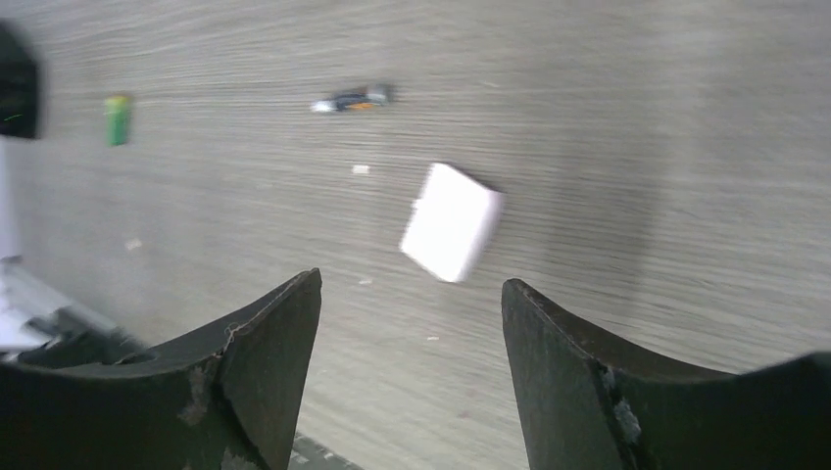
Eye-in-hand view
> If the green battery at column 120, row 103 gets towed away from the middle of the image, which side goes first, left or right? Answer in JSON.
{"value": "left"}
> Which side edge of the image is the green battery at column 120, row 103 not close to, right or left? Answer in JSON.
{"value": "right"}
